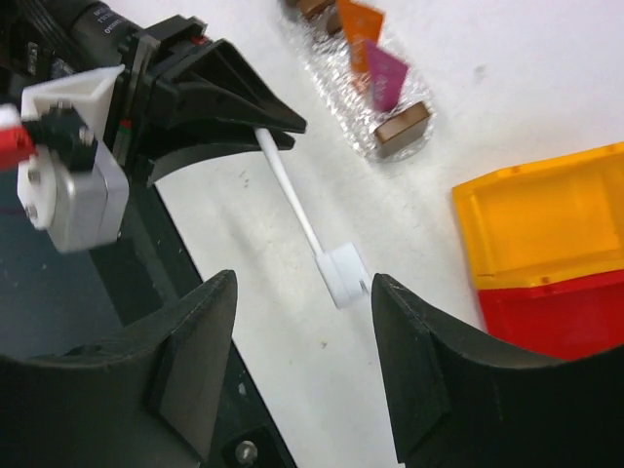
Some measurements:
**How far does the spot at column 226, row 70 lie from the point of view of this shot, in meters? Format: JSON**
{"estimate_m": 0.242}

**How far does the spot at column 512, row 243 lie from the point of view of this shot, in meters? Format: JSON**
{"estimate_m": 0.450}

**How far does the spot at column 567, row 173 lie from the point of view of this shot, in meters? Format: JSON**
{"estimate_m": 0.428}

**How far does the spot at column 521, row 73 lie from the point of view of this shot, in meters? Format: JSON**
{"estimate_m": 0.456}

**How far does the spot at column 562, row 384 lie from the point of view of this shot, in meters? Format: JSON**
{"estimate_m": 0.043}

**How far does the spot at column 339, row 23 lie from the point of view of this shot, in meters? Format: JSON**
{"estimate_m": 0.451}

